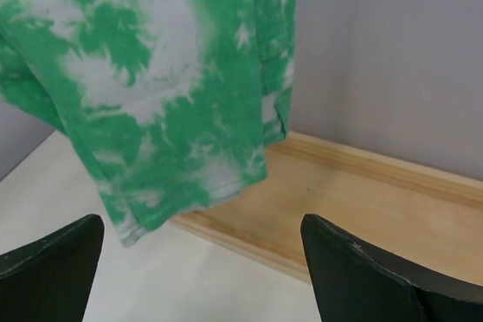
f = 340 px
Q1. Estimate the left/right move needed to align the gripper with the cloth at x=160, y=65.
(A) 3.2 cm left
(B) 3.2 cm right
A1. (A) 3.2 cm left

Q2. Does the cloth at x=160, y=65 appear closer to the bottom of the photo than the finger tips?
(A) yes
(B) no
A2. (B) no

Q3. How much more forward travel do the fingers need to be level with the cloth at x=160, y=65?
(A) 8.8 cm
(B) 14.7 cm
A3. (B) 14.7 cm

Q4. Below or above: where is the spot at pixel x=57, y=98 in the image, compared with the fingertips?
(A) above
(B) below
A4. (A) above

